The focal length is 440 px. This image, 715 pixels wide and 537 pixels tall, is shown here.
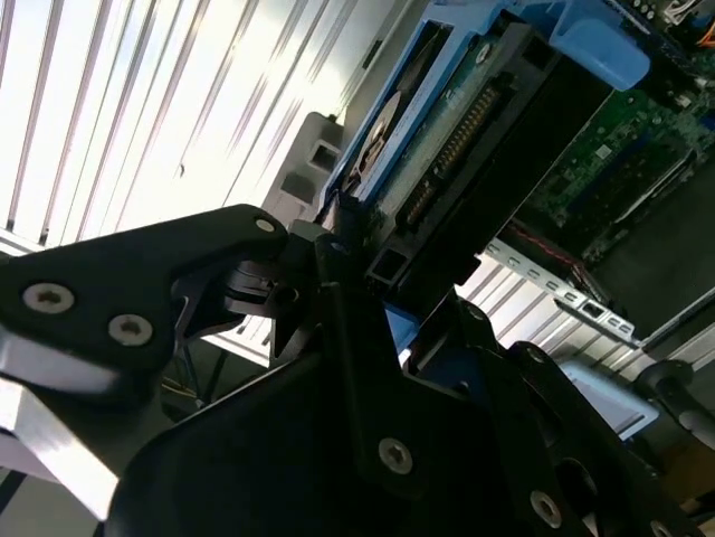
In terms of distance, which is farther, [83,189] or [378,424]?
[83,189]

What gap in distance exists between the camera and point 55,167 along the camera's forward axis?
0.511 m

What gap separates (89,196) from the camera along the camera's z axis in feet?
1.741

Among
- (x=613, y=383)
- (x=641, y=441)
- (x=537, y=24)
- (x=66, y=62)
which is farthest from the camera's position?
(x=641, y=441)

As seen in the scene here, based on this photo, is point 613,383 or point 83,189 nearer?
point 83,189

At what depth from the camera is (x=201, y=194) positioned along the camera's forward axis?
1.727 ft

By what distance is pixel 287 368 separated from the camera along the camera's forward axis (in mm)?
83

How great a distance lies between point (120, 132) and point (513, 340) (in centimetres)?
57.2

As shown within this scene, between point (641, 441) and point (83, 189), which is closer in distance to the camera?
point (83, 189)

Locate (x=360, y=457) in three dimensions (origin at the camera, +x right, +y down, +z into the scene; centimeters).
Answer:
(0.1, 2.8, 6.6)

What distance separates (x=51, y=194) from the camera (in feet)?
1.738

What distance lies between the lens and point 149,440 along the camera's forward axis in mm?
63

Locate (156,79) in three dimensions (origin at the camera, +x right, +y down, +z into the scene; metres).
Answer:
(-0.207, -0.192, 0.456)

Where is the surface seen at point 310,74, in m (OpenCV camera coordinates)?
(-0.047, -0.195, 0.451)

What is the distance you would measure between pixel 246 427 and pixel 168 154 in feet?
1.634

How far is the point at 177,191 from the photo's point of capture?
0.525 metres

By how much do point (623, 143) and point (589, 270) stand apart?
15.7 cm

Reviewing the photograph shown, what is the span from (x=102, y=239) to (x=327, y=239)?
0.057 metres

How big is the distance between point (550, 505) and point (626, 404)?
721mm

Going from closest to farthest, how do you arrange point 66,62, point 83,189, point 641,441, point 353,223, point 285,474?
1. point 285,474
2. point 353,223
3. point 66,62
4. point 83,189
5. point 641,441

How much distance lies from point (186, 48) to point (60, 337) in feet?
1.499

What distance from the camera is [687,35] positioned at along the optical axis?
15.55 inches

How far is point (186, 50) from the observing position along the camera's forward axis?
44.1 cm
